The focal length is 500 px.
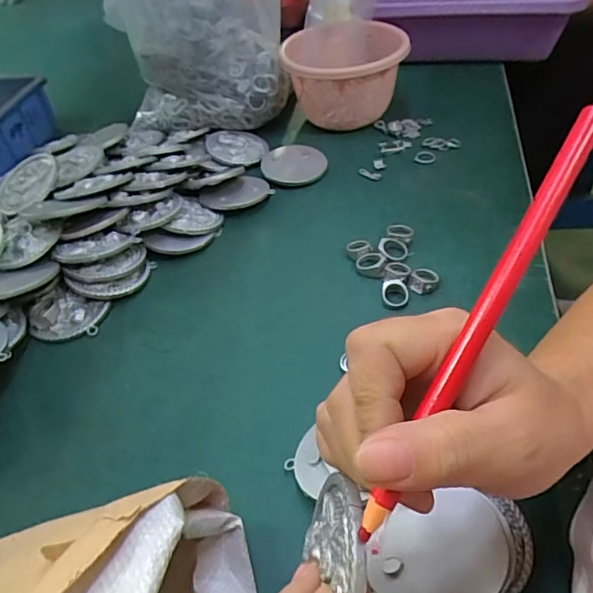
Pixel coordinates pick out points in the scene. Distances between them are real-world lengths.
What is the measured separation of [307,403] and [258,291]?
125 millimetres

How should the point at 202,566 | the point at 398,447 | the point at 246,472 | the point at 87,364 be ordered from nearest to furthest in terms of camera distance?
the point at 398,447
the point at 202,566
the point at 246,472
the point at 87,364

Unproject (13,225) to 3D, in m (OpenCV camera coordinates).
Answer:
(-0.265, -0.067, 0.470)

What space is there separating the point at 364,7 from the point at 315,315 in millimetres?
425

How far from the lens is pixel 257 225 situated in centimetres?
50.4

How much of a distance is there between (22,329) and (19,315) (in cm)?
1.6

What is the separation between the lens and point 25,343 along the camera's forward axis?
1.398 ft

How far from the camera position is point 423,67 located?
2.301 ft

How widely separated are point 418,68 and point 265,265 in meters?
0.419

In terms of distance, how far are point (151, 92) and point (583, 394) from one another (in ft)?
2.004

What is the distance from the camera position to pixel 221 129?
61.2cm

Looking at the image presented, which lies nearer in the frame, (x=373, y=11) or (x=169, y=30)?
(x=169, y=30)

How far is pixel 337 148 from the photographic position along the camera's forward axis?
59.2 centimetres

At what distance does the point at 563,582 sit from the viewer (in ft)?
0.858

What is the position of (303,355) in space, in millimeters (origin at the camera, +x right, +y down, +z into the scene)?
(5, 47, 399)

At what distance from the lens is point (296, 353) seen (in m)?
0.400

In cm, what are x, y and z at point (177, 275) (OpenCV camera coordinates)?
(-11.2, -2.0, 47.4)

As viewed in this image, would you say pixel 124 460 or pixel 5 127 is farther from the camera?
pixel 5 127

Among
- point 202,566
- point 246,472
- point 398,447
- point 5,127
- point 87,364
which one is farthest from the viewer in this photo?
point 5,127

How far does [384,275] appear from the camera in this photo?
43.9 centimetres

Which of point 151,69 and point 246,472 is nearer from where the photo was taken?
point 246,472

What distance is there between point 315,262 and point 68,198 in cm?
23.7

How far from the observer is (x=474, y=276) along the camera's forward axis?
16.99 inches
